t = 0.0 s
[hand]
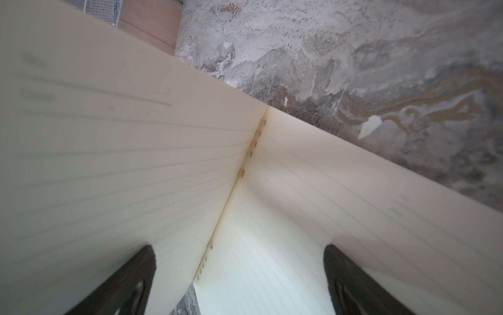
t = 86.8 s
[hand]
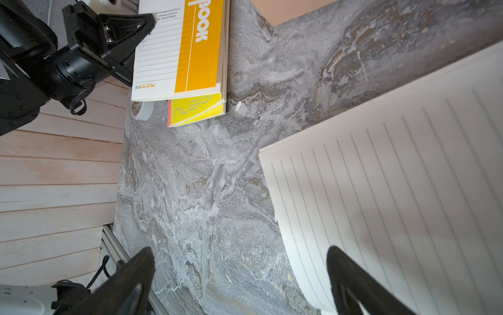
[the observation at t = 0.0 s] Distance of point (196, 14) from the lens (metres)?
0.370
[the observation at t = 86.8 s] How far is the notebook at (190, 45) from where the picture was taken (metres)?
0.232
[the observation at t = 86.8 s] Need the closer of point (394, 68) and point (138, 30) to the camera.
point (394, 68)
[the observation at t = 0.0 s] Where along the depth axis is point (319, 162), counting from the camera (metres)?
0.109
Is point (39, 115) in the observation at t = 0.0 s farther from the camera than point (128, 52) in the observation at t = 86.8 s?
No.
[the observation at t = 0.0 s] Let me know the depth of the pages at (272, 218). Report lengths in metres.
0.127
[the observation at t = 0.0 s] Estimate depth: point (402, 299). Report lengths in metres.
0.074
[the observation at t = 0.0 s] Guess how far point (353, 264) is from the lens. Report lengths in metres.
0.077
